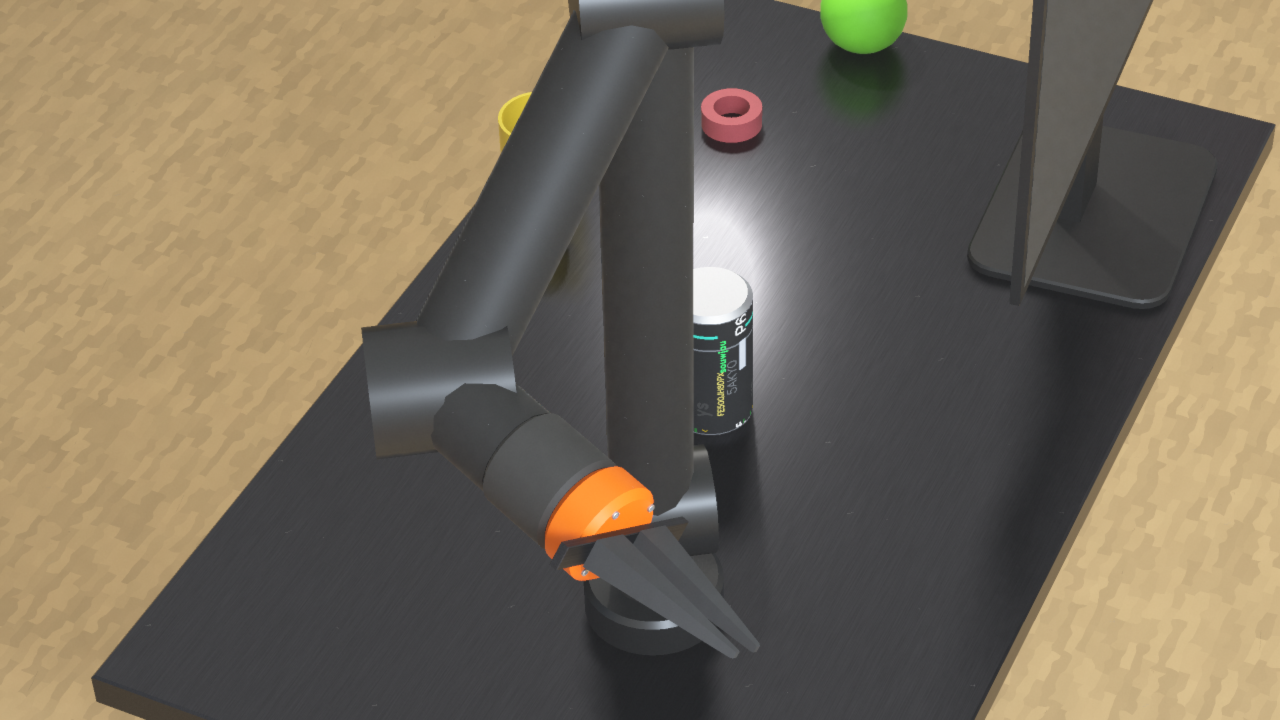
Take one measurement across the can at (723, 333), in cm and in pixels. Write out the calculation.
Actual size ~ 13.0 cm
Endpoints: (723, 269), (723, 432)
Size in the image = 432 - 269 = 163 px
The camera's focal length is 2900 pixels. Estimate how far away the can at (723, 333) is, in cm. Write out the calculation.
Depth = focal length * actual size / size in the image = 2900 * 13.0 / 163 = 231.3 cm
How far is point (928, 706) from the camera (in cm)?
203.8
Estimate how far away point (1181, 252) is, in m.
2.38
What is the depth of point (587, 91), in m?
1.67
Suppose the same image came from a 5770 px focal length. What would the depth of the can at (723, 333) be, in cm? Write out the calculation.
Depth = focal length * actual size / size in the image = 5770 * 13.0 / 163 = 460.2 cm
